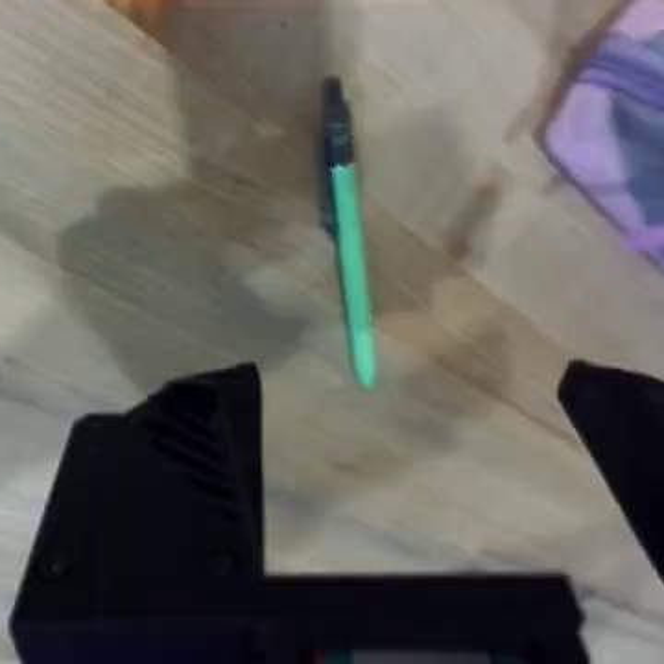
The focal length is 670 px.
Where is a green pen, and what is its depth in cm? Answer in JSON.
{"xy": [342, 205], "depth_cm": 27.6}
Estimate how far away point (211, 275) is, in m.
0.285
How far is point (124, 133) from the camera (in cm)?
24.8
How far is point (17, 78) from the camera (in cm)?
23.0
